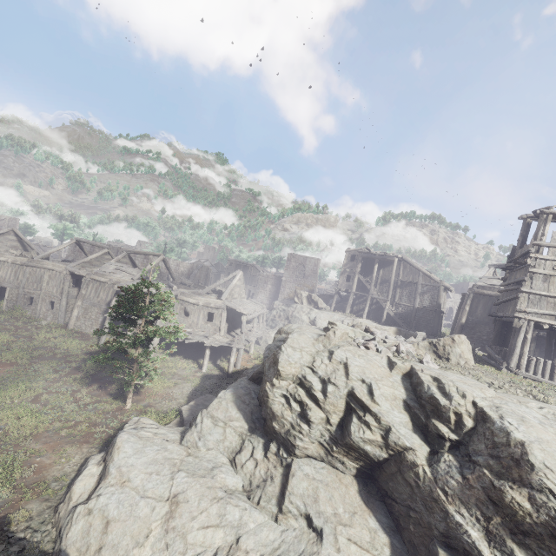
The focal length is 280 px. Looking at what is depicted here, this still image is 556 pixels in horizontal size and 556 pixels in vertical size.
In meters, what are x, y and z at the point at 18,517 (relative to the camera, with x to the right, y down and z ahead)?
(-8.10, 7.47, 8.68)

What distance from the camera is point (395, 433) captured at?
8.61 m

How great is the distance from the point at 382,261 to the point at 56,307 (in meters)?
37.5

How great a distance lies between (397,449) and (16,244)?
47403 mm

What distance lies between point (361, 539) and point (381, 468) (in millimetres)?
1910

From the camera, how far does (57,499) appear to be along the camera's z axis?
9.61 metres

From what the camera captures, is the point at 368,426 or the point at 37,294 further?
the point at 37,294

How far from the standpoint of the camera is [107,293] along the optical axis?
2714 centimetres

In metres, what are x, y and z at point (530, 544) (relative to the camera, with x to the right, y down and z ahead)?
(5.43, 5.72, 5.98)

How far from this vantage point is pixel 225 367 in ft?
78.8

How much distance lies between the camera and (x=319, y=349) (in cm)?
1165

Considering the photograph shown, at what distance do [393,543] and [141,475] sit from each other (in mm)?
8061

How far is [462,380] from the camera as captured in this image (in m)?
9.77

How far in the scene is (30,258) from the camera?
29.8 metres

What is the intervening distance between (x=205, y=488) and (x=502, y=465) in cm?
849

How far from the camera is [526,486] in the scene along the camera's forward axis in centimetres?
629

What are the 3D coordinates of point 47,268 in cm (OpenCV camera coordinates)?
(-2348, -93, 2830)

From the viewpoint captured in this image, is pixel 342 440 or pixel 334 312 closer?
pixel 342 440

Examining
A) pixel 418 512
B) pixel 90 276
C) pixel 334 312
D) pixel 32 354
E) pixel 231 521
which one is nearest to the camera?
pixel 418 512

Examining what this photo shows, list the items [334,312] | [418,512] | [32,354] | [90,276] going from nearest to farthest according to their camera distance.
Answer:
[418,512]
[32,354]
[90,276]
[334,312]

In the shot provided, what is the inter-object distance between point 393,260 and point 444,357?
22.3 m

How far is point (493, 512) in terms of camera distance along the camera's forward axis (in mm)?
6520
